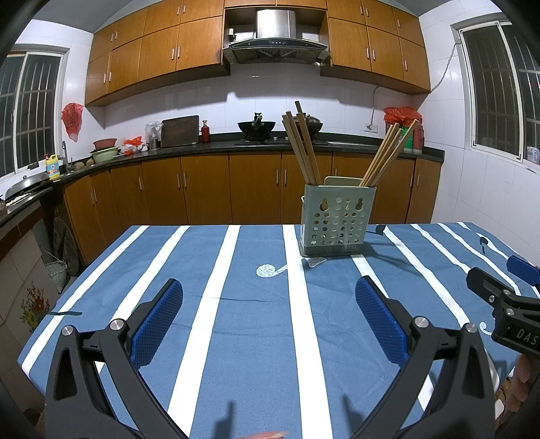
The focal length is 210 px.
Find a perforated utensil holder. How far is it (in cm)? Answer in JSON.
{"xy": [336, 209], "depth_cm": 35.8}
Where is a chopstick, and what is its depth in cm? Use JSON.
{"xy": [300, 118], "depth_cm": 28.6}
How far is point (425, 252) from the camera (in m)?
0.39
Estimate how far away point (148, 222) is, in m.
1.65
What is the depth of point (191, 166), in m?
1.47
